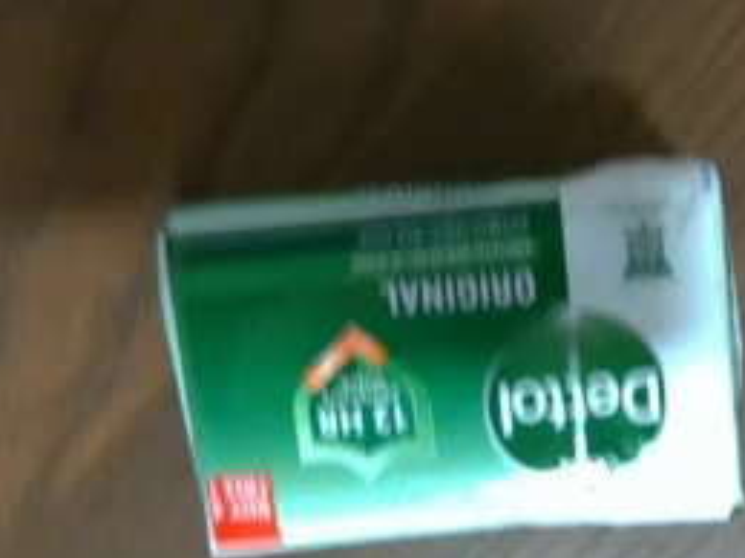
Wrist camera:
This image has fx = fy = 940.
the green soap bar how wide
Reply in plain English. -> The estimated width of the green soap bar is 5.4 cm.
